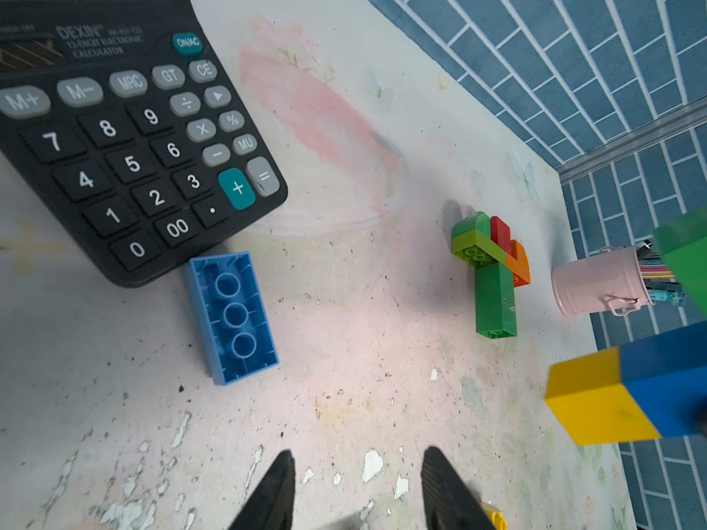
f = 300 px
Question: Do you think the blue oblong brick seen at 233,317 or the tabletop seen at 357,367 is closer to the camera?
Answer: The blue oblong brick.

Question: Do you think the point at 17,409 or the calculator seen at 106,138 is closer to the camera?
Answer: The point at 17,409.

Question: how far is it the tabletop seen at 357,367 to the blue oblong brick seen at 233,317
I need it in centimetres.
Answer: Approx. 10.3 cm.

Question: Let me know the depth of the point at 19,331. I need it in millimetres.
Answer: Approx. 126 mm.

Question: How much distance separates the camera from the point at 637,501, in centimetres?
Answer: Approx. 55.3 cm.

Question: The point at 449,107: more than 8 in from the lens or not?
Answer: Yes.

